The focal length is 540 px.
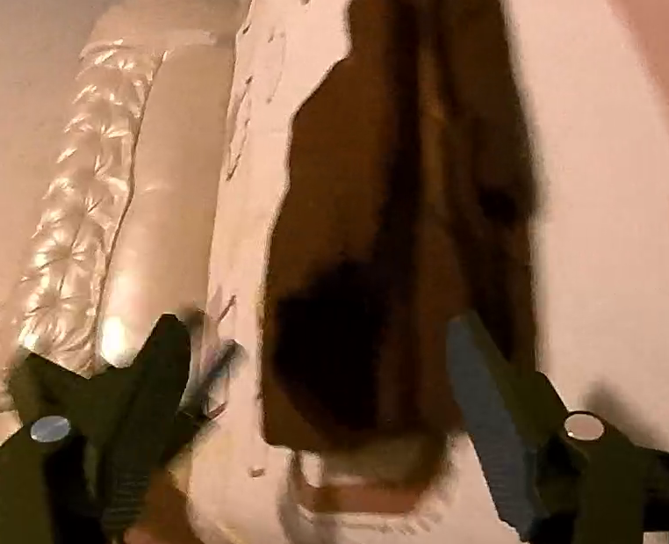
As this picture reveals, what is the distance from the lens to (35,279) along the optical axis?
4.441ft

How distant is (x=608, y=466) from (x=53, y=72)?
225.7 cm

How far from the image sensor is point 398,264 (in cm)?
21.7

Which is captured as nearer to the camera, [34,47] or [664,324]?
[664,324]

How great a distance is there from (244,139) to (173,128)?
544 mm

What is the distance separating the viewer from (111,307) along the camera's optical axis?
1298 mm

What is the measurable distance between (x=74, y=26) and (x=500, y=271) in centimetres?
235.9

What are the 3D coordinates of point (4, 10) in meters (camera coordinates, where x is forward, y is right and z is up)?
(1.897, -1.491, 1.117)

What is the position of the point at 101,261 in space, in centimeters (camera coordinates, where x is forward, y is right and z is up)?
(136.6, -62.3, 1.4)

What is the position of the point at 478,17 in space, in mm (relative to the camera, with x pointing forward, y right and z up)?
(204, 61, 105)

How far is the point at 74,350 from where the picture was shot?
49.21 inches

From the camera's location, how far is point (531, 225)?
0.178 m

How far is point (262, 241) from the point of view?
0.735m

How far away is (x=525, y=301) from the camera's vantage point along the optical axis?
17.6cm

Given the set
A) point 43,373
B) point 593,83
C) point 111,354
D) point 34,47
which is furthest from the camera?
point 34,47

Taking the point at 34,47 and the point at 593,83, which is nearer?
the point at 593,83

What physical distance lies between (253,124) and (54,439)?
0.995m

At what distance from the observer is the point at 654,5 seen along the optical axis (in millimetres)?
120

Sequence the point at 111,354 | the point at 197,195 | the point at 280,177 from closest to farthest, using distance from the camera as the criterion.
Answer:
1. the point at 280,177
2. the point at 111,354
3. the point at 197,195

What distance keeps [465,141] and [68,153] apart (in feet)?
5.389

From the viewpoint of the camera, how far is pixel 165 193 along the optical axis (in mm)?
1453

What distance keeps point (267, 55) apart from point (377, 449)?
2.861 ft

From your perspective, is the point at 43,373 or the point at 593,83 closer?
the point at 593,83
